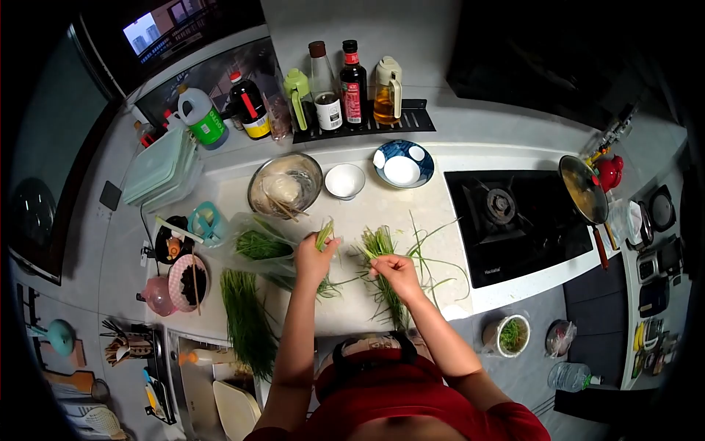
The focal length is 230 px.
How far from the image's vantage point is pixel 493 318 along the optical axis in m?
1.243

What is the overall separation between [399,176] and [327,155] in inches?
10.64

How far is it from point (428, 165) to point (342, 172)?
0.963 ft

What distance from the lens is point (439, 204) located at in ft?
2.429

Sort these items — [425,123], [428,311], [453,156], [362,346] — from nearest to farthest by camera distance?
[428,311] < [362,346] < [425,123] < [453,156]

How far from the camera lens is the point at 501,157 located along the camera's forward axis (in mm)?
786

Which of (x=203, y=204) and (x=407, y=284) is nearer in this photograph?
(x=407, y=284)

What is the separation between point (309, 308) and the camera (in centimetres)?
37.6

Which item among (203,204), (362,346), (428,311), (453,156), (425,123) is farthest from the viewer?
(453,156)

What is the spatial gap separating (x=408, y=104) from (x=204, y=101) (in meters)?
0.675

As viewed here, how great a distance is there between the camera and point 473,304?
23.19 inches

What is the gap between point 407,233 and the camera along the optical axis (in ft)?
2.317

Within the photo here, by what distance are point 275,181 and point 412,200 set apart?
0.472 m

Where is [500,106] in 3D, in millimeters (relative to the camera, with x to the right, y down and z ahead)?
(537, -423, 612)

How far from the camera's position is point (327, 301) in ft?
2.074

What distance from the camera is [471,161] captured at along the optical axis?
78.7 cm

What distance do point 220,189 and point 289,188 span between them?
1.217 ft

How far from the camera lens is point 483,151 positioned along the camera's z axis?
0.782 m

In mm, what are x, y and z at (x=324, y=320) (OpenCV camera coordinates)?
(-83, 293, 627)

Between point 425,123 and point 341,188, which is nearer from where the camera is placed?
point 425,123

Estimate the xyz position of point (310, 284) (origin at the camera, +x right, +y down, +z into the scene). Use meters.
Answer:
(-0.074, 0.109, 0.380)

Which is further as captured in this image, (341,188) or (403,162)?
(403,162)

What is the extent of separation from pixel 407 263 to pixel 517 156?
80.7cm
